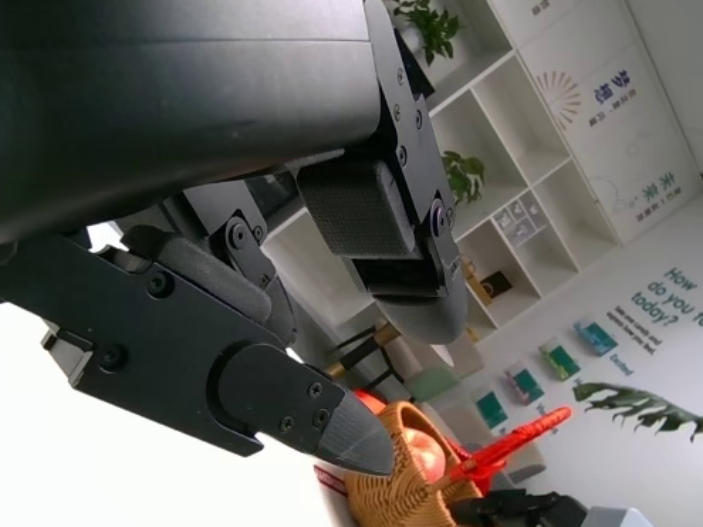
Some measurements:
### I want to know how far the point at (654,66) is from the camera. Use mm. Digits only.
3641

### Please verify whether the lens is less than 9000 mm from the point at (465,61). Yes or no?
Yes.

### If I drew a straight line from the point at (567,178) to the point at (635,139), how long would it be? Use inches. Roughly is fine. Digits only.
20

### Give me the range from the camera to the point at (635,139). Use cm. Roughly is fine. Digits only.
380

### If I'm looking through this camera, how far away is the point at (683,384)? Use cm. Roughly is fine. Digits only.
288

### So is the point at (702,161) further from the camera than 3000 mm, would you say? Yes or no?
Yes.

